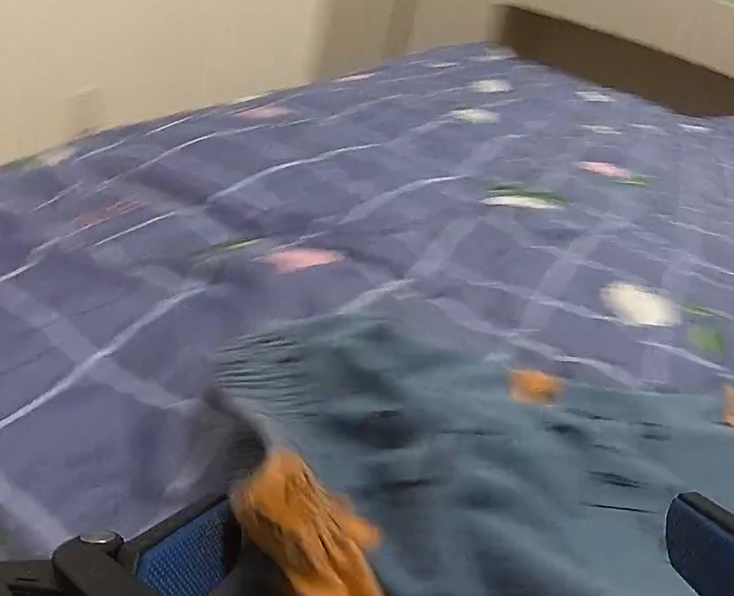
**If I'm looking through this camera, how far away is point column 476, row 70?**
Approximately 107.5 centimetres.

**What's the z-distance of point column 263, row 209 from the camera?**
Approximately 38.4 centimetres.

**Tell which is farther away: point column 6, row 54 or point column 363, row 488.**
Point column 6, row 54.

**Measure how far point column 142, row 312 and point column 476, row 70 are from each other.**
Approximately 93.6 centimetres.

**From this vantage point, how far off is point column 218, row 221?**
Approximately 36.8 centimetres.

